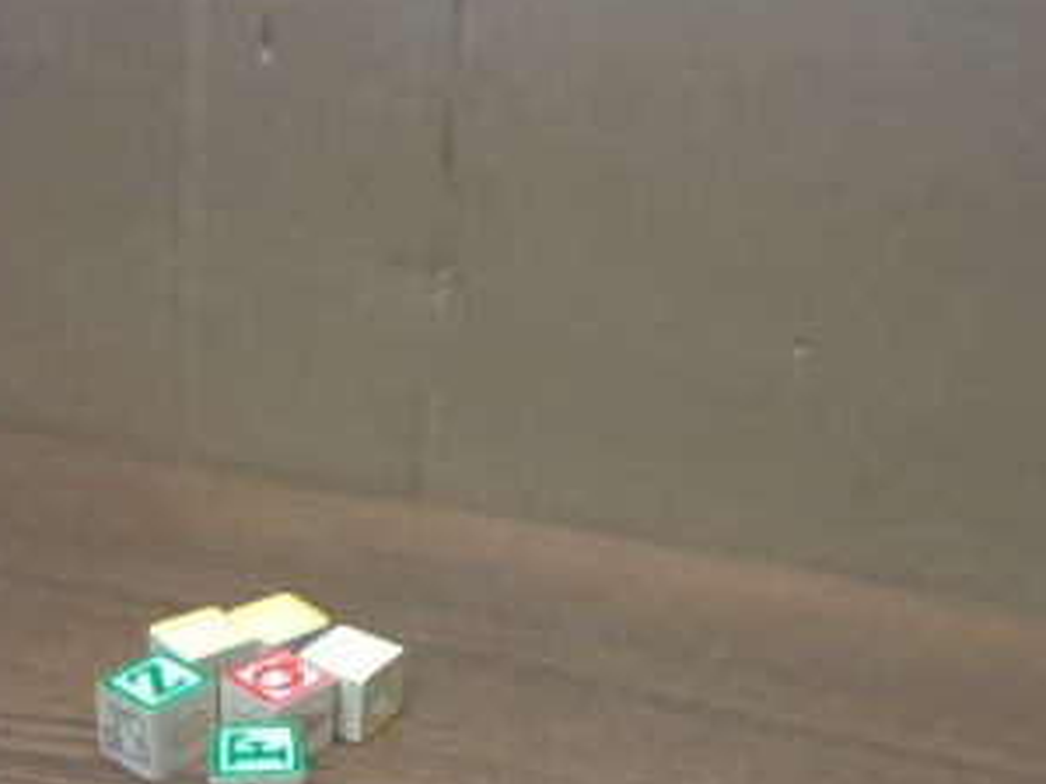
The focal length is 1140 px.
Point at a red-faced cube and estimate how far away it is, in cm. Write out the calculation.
Pixel: (278, 687)
Edge pixels: (226, 675), (334, 716)
Span in the image = √((334 - 226)² + (716 - 675)²) = 116 px
True span ≈ 4.2 cm
Distance = focal length × true span / span in the image = 1140 × 4.2 / 116 = 41.3 cm
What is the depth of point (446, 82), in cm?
56.9
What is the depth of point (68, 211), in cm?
63.2
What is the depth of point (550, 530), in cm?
64.0
